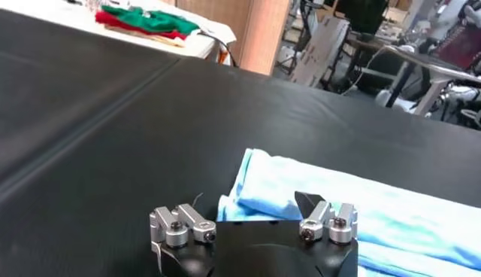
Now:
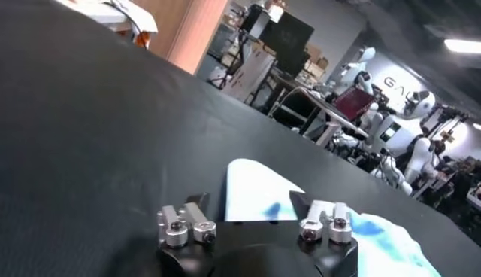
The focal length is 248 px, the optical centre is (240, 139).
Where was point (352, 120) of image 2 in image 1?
[466, 68]
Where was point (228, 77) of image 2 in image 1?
[298, 54]
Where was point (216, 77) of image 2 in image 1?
[285, 57]
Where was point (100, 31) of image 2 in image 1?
[214, 70]
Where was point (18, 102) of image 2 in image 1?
[216, 167]
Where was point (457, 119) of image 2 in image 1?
out of view
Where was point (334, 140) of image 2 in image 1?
[442, 96]
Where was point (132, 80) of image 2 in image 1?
[261, 112]
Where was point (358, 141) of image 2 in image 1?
[477, 91]
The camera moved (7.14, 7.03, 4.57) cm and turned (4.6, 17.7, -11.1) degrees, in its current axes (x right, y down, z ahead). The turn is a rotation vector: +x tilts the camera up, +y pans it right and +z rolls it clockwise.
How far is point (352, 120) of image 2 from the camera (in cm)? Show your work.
In image 1: (466, 68)
Lens distortion: small
Corrected for the turn = (466, 68) rotated by (-4.6, -17.7, 11.1) degrees = (358, 130)
Shift in y = 130 − 120 = 10 px
Pixels from centre = 130 − 139 = -9 px
Depth = (focal length × move down − pixels from centre × move ahead) / shift = (248 × 7.03 − (-9) × 4.57) / 10 = (1743.44 − (-41.13)) / 10 = 1784.57 / 10 = 178.5 cm
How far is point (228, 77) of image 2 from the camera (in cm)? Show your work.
In image 1: (298, 54)
Lens distortion: small
Corrected for the turn = (298, 54) rotated by (-4.6, -17.7, 11.1) degrees = (233, 83)
Shift in y = 83 − 77 = 6 px, too small to triangulate
Depth by eye ≈ 350.8 cm
